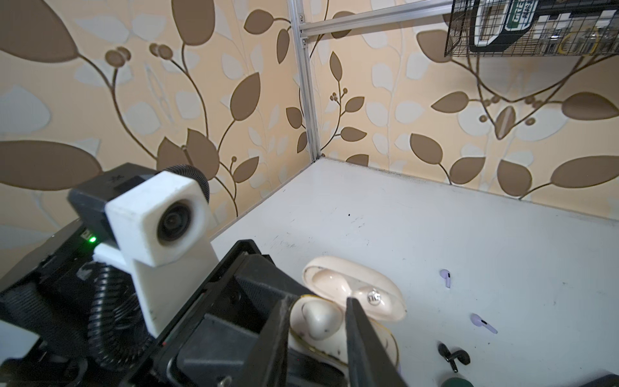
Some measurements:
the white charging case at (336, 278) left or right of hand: right
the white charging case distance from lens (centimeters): 11.4
